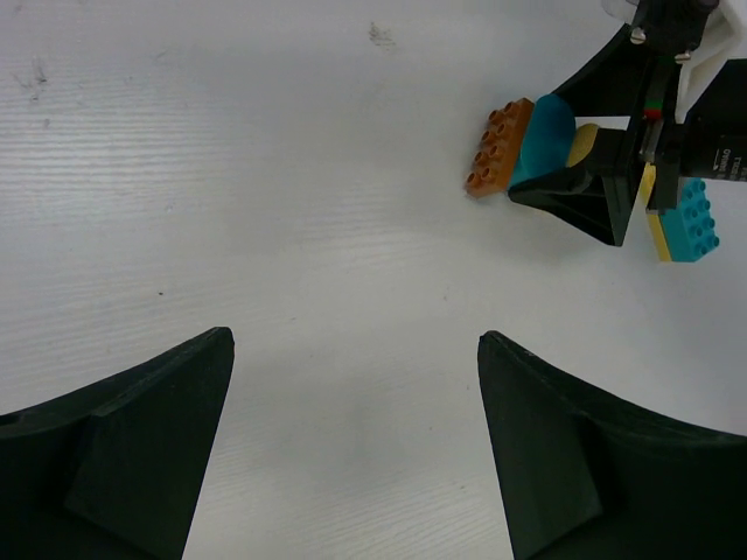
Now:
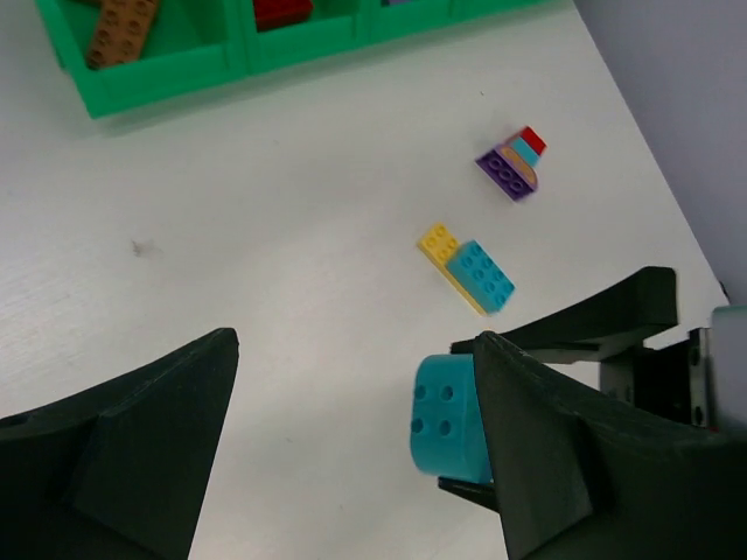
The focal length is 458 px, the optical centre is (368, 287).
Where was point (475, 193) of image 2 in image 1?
hidden
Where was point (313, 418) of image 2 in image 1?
[475, 288]
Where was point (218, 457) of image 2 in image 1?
[378, 284]
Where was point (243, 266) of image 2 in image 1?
[464, 100]
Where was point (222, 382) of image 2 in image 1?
on the gripper
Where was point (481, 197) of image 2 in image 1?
hidden
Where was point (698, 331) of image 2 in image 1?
moved
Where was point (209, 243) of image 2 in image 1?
[441, 60]
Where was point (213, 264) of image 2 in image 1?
[438, 83]
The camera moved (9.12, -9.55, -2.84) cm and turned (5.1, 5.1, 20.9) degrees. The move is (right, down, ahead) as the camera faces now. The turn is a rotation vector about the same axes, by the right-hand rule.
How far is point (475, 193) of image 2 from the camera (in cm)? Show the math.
Same point in image 1: hidden, so can't triangulate
Depth ≈ 46.8 cm
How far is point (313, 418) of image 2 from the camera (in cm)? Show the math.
Same point in image 1: (475, 288)
Lens distortion: small
Corrected for the turn = (475, 288) rotated by (-5.1, -5.1, -20.9) degrees = (434, 297)
Parallax in x = 434 − 313 = 121 px
Pixels from centre = 434 − 368 = 66 px
Depth = (focal length × move right − pixels from centre × move ahead) / parallax = (458 × 9.12 − 66 × (-2.84)) / 121 = (4176.96 − (-187.44)) / 121 = 4364.4 / 121 = 36.1 cm
